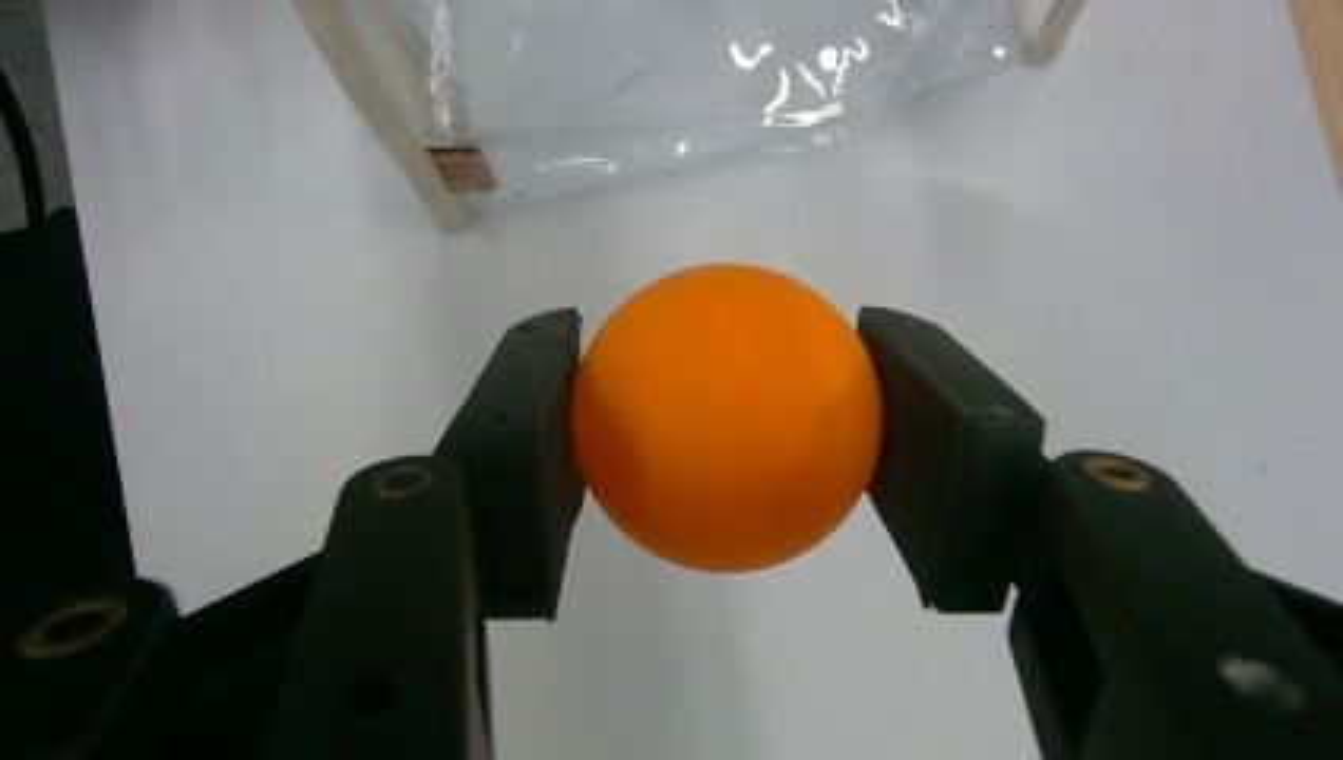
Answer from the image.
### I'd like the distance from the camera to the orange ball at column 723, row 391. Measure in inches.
3.5

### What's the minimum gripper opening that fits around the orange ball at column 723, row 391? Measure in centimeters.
4.2

